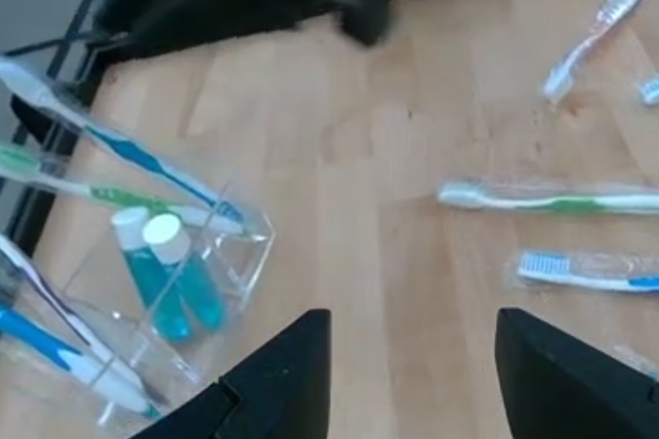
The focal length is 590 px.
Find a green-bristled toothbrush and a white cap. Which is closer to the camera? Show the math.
Green-bristled toothbrush: at (463, 194), depth ~ 42.5 cm
White cap: at (165, 235), depth ~ 33.7 cm
Depths: 33.7 < 42.5
Closer to the camera: white cap
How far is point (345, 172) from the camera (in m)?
0.469
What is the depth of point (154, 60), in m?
0.645
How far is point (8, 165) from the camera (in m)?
0.327
